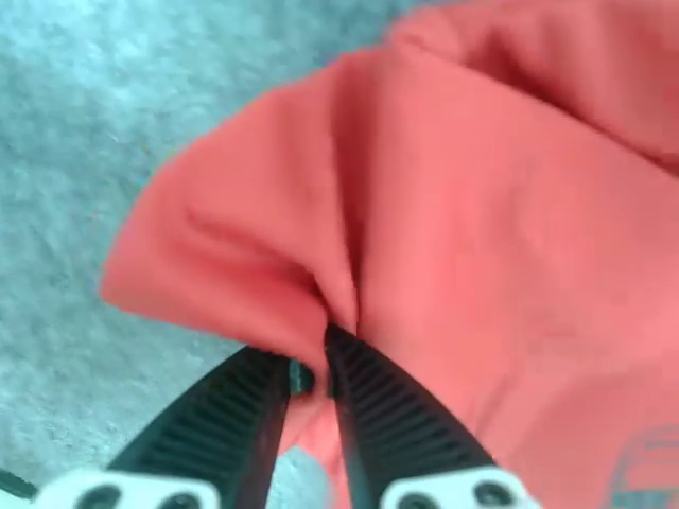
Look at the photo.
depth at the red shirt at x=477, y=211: 12.1 centimeters
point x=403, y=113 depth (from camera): 10.6 centimeters
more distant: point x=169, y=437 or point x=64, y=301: Point x=64, y=301
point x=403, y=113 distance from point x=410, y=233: 3.0 centimeters
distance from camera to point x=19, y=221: 14.0 centimeters
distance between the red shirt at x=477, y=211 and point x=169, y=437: 8.5 centimeters
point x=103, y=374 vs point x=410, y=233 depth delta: 5.4 centimeters
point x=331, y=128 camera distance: 11.3 centimeters
